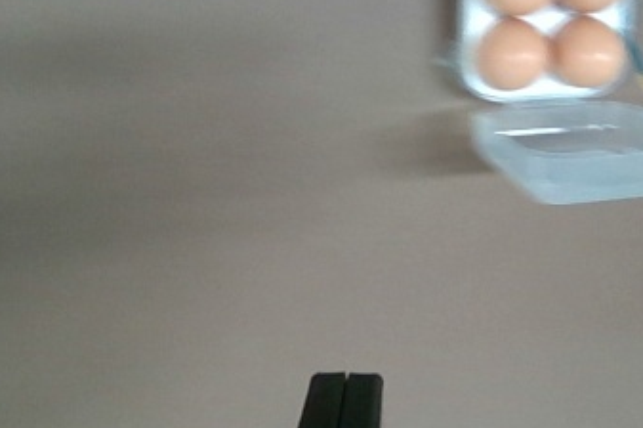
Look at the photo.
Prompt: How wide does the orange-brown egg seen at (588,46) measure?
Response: 4.0 cm.

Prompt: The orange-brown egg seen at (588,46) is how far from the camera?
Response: 41.5 cm.

